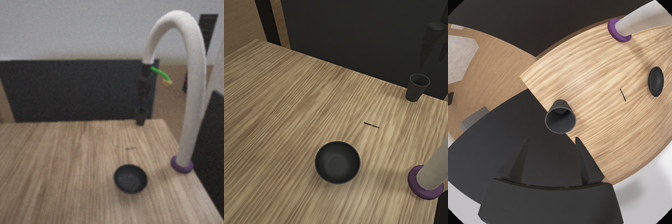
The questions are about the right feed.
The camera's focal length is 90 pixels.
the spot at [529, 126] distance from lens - 23 inches
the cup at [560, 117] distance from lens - 11 inches
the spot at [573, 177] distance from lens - 26 inches
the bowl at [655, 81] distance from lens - 9 inches
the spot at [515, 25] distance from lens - 10 inches
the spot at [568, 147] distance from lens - 38 inches
